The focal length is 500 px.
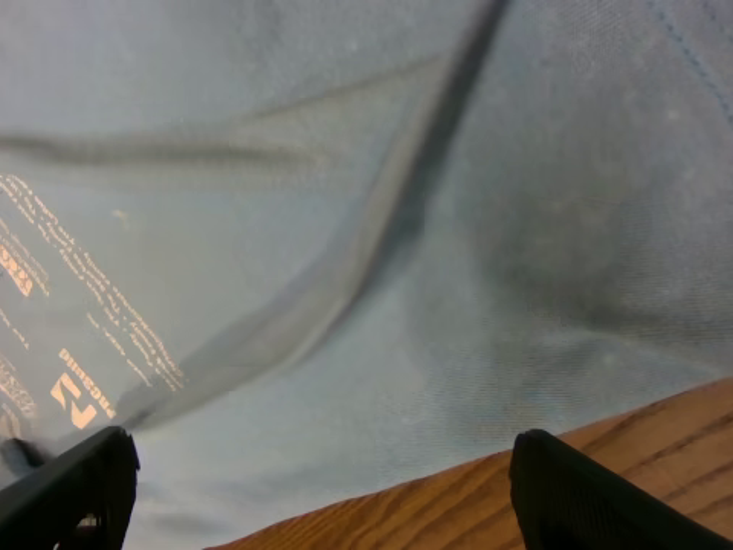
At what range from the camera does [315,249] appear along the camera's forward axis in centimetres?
17.9

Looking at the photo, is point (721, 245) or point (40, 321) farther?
point (40, 321)

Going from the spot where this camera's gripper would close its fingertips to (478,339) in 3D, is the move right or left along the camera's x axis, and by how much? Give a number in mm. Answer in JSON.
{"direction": "right", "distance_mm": 44}

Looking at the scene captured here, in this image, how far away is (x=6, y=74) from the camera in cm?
22.3

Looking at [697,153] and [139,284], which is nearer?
[697,153]

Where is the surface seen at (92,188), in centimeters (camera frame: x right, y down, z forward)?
(-13.1, -4.1, 22.6)

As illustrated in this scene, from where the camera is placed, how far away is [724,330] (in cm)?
13.1

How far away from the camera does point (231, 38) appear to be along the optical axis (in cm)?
16.1

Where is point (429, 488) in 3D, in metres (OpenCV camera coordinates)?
(0.025, 0.085, 0.199)

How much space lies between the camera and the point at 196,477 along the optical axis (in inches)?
11.17

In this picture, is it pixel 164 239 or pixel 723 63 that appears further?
pixel 164 239

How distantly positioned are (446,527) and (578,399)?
86mm

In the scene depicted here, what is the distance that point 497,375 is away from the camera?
0.17m

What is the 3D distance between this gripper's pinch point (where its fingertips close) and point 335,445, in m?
0.13

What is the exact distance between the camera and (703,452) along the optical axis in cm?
14.5

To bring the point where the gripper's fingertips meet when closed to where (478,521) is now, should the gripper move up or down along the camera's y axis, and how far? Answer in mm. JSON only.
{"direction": "down", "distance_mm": 60}

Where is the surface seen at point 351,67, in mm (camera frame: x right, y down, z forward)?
(-4, -61, 147)

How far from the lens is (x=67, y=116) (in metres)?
0.21

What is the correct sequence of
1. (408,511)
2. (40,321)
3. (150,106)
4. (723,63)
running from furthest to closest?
(40,321) → (408,511) → (150,106) → (723,63)

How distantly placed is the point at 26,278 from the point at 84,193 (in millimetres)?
105

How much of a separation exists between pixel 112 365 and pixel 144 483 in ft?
0.31

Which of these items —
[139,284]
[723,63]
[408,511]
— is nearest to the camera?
[723,63]

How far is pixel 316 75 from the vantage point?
152mm

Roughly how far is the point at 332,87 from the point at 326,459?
15.7cm

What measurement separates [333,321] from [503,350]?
6.2 centimetres

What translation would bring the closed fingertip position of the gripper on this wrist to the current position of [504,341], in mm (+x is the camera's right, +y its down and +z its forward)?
(52, -14, 65)

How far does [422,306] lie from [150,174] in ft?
0.42
